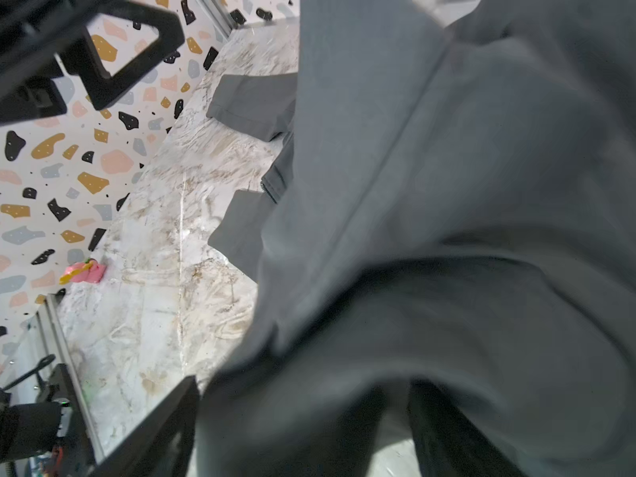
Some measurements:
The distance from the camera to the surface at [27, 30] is 8 centimetres.
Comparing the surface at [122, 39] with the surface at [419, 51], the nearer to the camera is the surface at [419, 51].
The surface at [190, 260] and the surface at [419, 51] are 41 centimetres apart.
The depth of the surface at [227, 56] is 59 centimetres.
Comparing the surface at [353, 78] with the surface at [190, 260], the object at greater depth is the surface at [190, 260].
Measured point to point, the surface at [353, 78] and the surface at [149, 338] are 44 centimetres apart.
